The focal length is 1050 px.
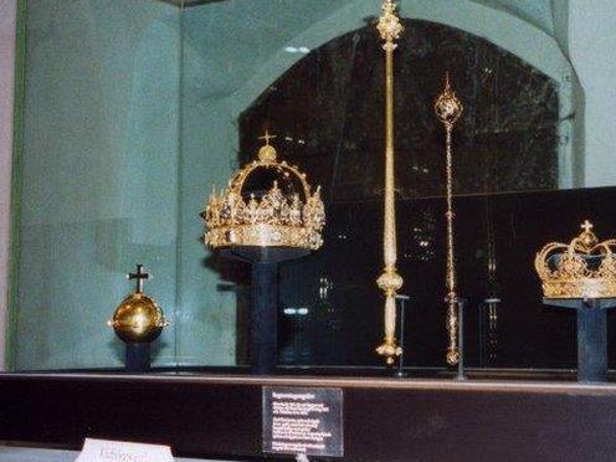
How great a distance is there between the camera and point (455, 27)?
3755 millimetres

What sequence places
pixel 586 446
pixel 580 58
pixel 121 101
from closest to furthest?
pixel 586 446 < pixel 580 58 < pixel 121 101

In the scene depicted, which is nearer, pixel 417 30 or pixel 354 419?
pixel 354 419

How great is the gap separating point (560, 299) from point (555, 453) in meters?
0.61

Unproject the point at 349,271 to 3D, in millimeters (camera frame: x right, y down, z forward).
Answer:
(149, 144, 3762)

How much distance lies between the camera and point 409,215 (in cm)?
382

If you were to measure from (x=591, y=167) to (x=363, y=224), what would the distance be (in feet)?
2.91

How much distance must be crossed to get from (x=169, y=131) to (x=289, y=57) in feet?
1.80

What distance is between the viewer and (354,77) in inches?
155

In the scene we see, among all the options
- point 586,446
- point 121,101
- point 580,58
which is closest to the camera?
point 586,446

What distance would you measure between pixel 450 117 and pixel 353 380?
4.87 ft

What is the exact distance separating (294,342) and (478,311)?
681 mm

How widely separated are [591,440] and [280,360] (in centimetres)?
173

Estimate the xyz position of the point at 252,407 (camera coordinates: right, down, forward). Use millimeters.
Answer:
(-141, 456, 2760)

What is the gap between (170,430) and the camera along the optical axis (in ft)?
9.58

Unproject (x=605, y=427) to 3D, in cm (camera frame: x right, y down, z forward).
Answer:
(64, 43, 225)

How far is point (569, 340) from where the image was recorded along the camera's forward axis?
3.48m

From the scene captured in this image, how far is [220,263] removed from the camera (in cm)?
397

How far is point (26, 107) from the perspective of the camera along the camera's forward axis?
371 centimetres

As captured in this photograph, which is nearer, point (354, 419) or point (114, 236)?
point (354, 419)

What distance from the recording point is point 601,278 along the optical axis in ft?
9.12

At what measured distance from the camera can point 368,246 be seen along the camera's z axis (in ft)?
12.4

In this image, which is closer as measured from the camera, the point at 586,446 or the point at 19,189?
the point at 586,446
